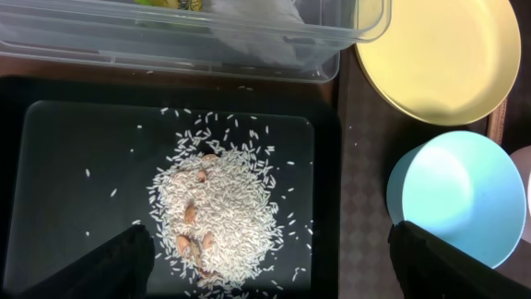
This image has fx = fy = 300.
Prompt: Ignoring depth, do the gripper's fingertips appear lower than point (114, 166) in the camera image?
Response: Yes.

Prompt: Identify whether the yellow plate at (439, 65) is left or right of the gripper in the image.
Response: My answer: right.

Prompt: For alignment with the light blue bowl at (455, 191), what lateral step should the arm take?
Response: For the light blue bowl: 186mm right.

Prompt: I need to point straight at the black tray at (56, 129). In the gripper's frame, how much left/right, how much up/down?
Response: The gripper should go 175mm left and 33mm down.

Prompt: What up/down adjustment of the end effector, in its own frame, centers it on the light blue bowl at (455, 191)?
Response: Go 110mm down.

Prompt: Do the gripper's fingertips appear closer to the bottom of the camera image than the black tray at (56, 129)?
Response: Yes.

